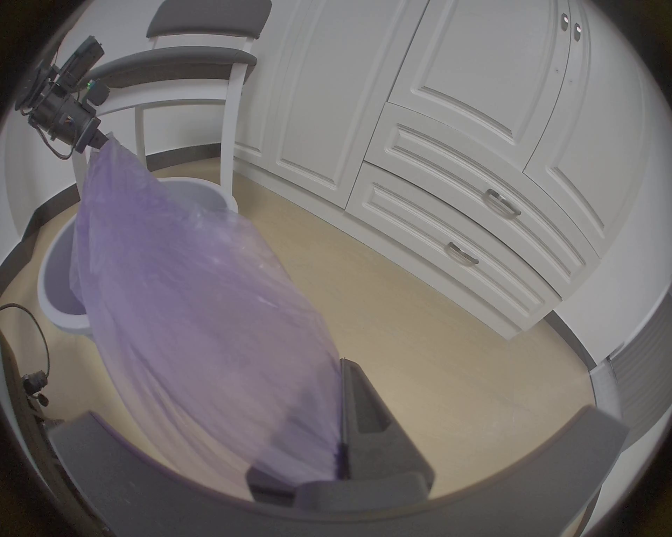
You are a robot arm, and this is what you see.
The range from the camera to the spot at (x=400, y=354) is 370 mm.
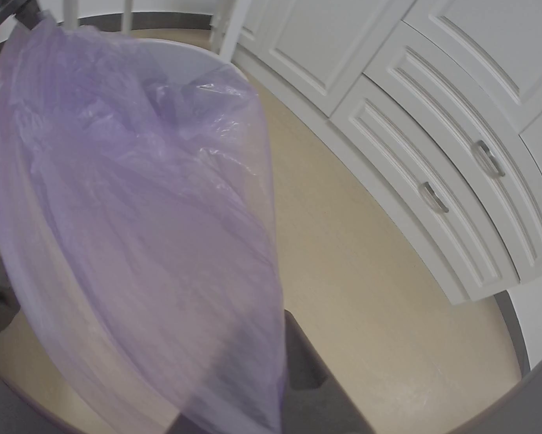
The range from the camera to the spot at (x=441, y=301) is 543 mm.
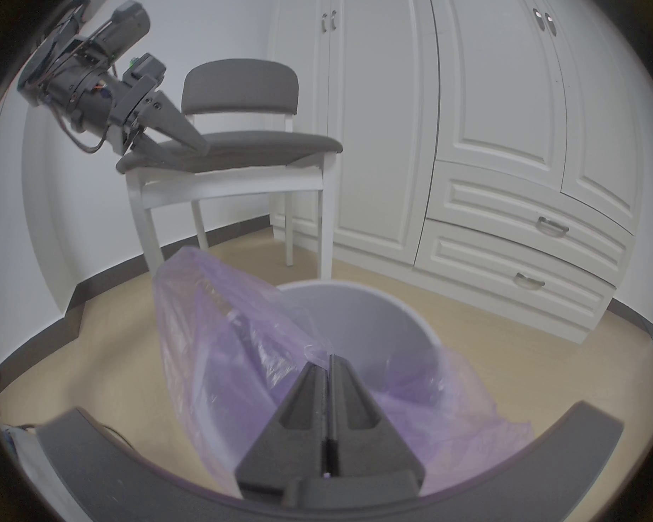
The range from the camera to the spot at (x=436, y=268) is 582 mm.
